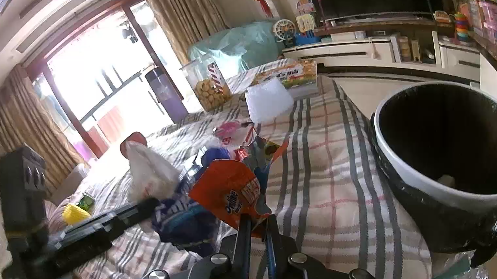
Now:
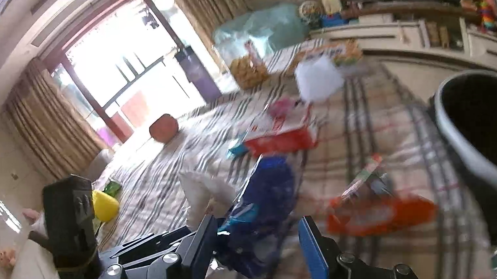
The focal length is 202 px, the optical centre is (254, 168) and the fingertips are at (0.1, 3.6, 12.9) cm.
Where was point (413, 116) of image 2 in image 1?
[348, 133]
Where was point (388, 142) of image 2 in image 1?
[321, 158]
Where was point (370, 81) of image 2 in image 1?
[318, 101]
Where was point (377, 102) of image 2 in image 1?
[319, 121]
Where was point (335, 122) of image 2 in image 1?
[278, 142]
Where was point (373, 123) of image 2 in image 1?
[311, 141]
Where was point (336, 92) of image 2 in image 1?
[285, 112]
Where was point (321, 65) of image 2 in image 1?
[270, 87]
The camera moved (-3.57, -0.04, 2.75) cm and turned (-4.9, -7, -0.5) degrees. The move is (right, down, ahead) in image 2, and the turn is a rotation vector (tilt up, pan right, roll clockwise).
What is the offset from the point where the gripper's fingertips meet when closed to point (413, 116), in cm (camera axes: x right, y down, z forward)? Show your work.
Same point in image 1: (348, 133)
Lens distortion: too large to triangulate
Depth: about 15.2 cm
Right of the camera: about 16.1 cm
Down from the camera: about -5.2 cm
Offset = (right, down, depth) - fingertips = (16.1, -5.2, 15.2) - (0.1, 3.6, 12.9) = (16.0, -8.8, 2.3) cm
Between the fingers? no
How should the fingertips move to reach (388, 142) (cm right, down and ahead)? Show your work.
Same point in image 1: (321, 158)
Lens distortion: too large to triangulate
Depth: about 16.6 cm
Right of the camera: about 13.2 cm
Down from the camera: about -2.5 cm
Offset = (right, down, depth) - fingertips = (13.2, -2.5, 16.6) - (0.1, 3.6, 12.9) = (13.1, -6.1, 3.7) cm
Between the fingers? no
